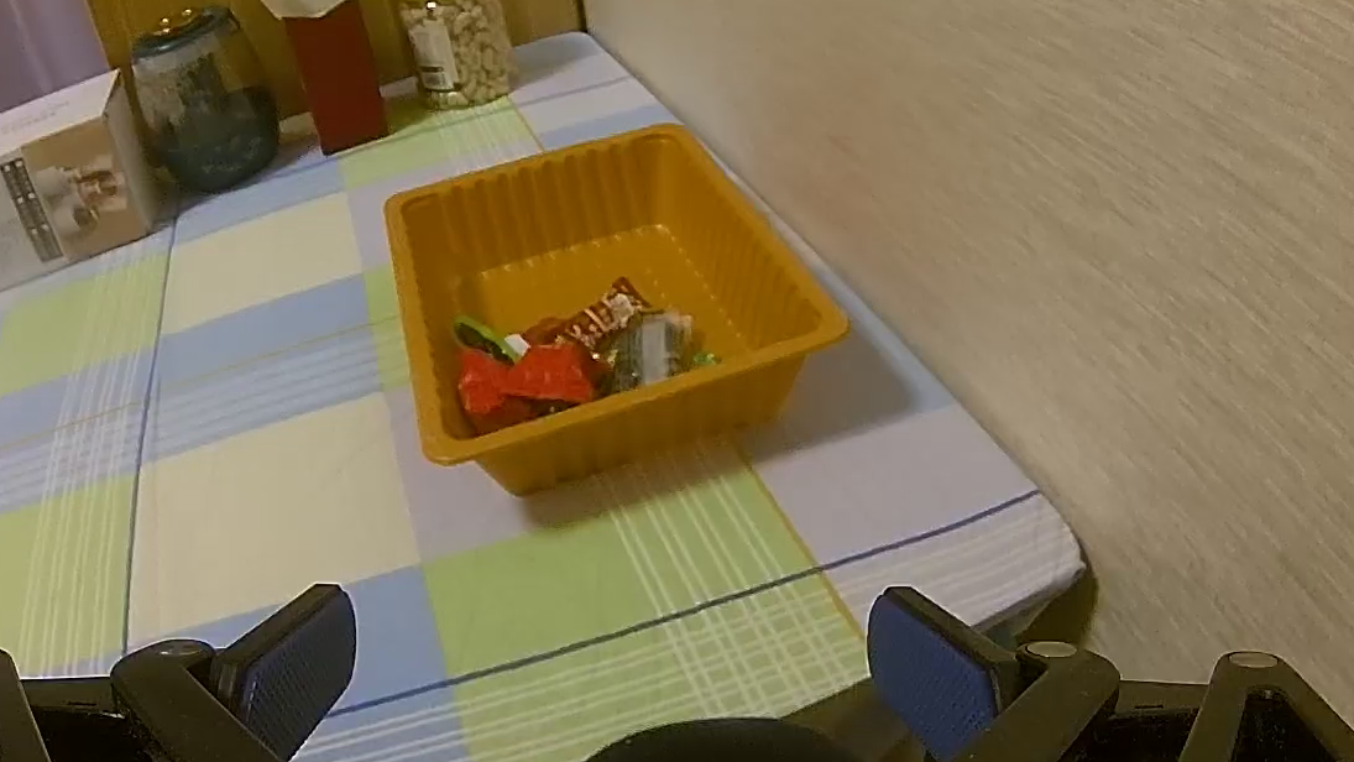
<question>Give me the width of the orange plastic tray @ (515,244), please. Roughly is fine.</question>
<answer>0.22 metres.</answer>
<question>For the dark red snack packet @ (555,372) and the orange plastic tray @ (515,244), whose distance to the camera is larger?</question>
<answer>The orange plastic tray.</answer>
